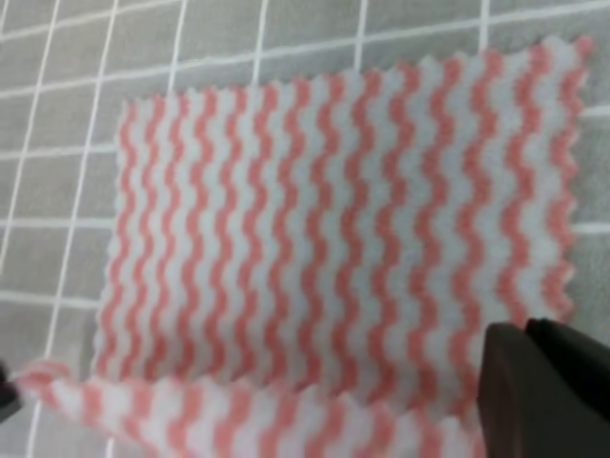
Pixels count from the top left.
Operator: Quick one: depth of the towel at 334,219?
Robot: Approx. 219 mm.
Operator: which one is more distant pixel 91,310 or pixel 447,189
Robot: Pixel 91,310.
Operator: What's farther from the viewpoint: pixel 545,304 or pixel 236,77?
Robot: Pixel 236,77.
